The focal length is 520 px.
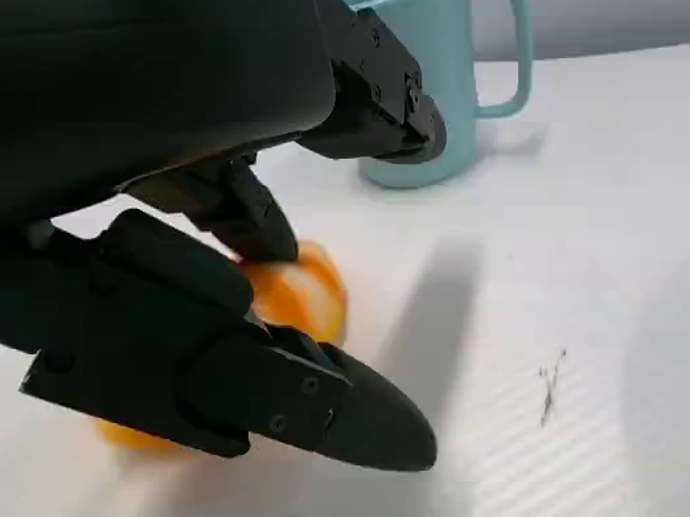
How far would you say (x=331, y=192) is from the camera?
0.309m

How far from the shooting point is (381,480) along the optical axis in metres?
0.150

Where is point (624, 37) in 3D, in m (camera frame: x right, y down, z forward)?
(0.207, -0.164, 0.381)

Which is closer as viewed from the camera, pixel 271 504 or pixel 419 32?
pixel 271 504

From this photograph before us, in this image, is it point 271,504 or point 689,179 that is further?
point 689,179

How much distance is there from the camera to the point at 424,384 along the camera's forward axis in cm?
17.5

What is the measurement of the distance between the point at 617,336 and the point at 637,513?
0.062 m

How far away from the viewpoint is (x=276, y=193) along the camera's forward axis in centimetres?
32.5

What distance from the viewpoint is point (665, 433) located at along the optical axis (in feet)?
0.464

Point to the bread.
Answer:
[295,295]

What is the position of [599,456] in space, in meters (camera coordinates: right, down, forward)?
(0.069, 0.054, 0.141)

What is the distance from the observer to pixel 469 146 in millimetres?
281

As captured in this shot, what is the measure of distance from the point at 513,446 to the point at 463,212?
0.133 meters

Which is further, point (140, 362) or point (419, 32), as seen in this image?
point (419, 32)

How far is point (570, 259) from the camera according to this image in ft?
0.688

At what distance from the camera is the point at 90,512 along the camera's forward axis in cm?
16.4

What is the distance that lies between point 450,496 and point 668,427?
6.3 centimetres

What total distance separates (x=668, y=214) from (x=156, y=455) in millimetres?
221
